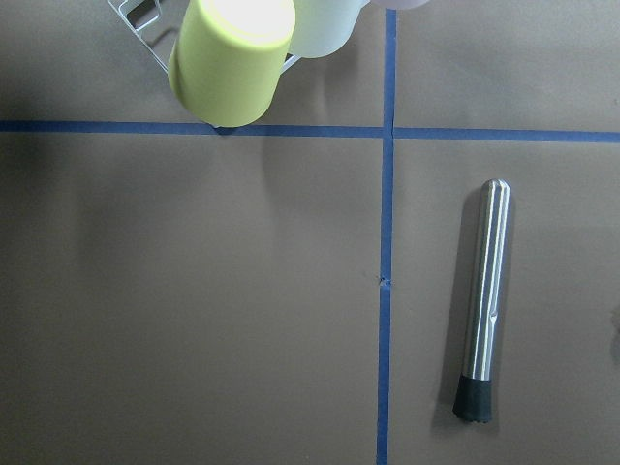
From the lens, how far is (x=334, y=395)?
40.1 cm

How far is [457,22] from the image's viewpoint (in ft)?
1.31

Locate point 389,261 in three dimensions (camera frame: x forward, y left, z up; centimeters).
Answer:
(40.1, -7.1, -2.3)

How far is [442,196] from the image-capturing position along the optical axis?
401 millimetres

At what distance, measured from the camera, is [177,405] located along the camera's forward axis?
1.307ft

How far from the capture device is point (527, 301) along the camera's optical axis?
40.3 cm

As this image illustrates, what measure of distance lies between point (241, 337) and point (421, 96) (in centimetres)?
26.7

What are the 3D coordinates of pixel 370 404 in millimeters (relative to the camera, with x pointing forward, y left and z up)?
(401, -53, -151)

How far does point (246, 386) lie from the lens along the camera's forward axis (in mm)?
399

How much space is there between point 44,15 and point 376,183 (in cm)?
32.7

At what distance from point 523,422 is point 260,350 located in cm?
24.6

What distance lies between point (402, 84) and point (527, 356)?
0.875ft

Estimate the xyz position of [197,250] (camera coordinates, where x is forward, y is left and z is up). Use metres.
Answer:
(0.397, 0.100, -0.014)

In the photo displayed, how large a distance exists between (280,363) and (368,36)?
0.985 ft

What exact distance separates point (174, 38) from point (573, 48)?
0.35m

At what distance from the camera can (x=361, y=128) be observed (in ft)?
1.31

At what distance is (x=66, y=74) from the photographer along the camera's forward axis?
0.39 m

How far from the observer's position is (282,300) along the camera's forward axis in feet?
1.31
